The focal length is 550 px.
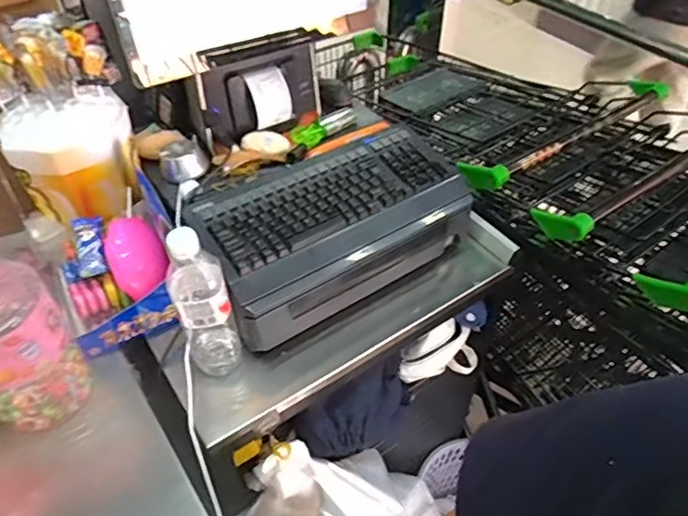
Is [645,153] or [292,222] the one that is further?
[645,153]

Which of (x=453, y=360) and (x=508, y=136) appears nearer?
(x=453, y=360)

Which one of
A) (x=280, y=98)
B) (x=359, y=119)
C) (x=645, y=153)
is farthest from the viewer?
(x=645, y=153)

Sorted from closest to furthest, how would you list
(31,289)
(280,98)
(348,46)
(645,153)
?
1. (31,289)
2. (280,98)
3. (645,153)
4. (348,46)

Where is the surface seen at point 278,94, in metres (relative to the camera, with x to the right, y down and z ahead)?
(-0.100, -0.252, 0.847)

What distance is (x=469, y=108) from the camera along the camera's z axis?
4.120 ft

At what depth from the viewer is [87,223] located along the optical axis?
79.0 centimetres

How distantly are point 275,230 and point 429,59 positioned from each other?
1.053 meters

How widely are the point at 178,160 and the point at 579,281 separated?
0.670 m

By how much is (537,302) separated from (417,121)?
46.5 cm

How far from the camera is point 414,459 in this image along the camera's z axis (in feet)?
3.617

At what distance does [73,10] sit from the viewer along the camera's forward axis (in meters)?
0.834

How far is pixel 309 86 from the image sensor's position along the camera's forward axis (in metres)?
0.916

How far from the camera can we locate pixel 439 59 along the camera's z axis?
5.149ft

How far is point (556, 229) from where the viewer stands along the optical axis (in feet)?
2.649

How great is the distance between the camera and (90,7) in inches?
32.90

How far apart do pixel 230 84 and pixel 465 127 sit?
0.541 m

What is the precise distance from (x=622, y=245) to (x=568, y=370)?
30.0 cm

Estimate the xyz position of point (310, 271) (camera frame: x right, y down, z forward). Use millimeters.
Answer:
(-45, 19, 758)

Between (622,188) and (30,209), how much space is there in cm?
100.8

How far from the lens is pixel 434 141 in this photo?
3.840 ft

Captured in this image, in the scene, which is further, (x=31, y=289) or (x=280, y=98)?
(x=280, y=98)

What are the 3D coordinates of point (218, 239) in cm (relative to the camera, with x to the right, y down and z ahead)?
(-16.7, -2.5, 74.0)
